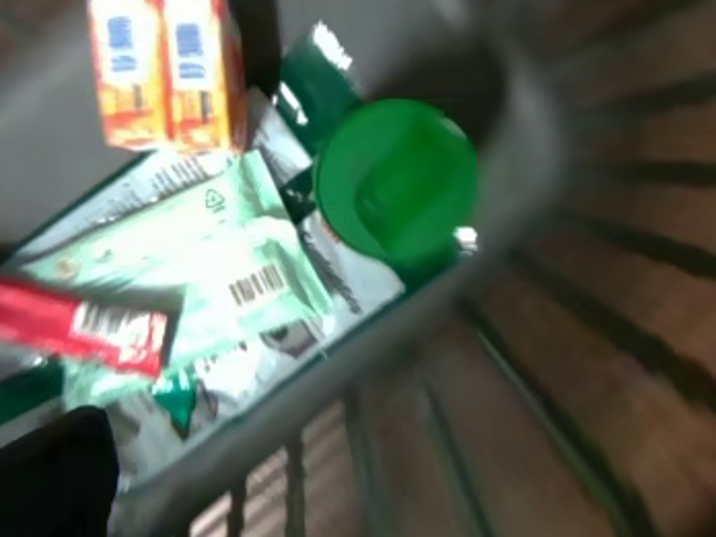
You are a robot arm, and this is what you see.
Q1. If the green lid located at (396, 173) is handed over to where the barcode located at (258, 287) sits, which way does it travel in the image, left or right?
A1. left

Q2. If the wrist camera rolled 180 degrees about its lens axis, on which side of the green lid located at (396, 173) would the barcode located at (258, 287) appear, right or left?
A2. right

